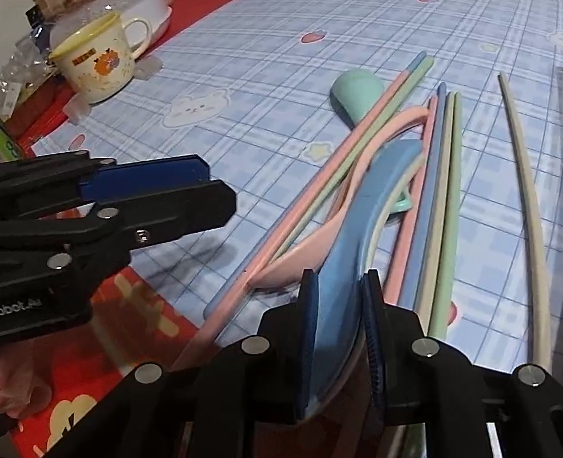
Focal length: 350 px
<question>Farther one, pixel (441,102) or pixel (103,46)? Answer in a sentence.</question>
<answer>Pixel (103,46) is further.</answer>
<question>Is the camera closer to pixel (432,27) than to pixel (277,178)? Answer yes or no.</question>
<answer>no</answer>
<question>What's the distance from my viewpoint to pixel (340,278)? Tell me briefly.</question>
<answer>Approximately 13 centimetres.</answer>
<question>Let me know the depth of pixel (397,58). Answer in a sentence.</question>
<answer>It's roughly 26 centimetres from the lens.</answer>
<question>Could you tell me how far apart pixel (277,178) and pixel (103,46) really are? Tell me briefly.</question>
<answer>Somewhere around 28 centimetres.</answer>
